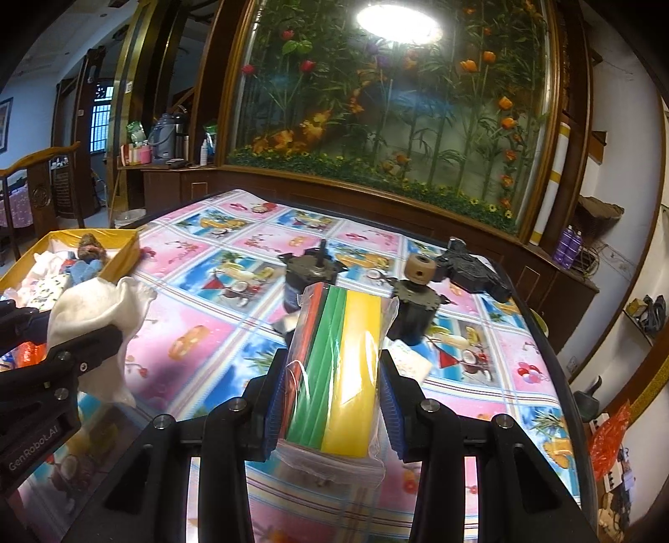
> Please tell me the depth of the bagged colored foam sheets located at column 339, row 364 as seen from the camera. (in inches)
Approx. 4.2 inches.
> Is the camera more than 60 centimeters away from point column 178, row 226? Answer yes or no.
No.
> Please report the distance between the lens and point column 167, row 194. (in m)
Approx. 1.341 meters.
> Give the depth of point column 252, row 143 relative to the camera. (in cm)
Approx. 131.1 centimeters.
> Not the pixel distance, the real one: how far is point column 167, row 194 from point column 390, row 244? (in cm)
Approx. 151.6 centimeters.
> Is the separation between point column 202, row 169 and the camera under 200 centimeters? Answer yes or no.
Yes.
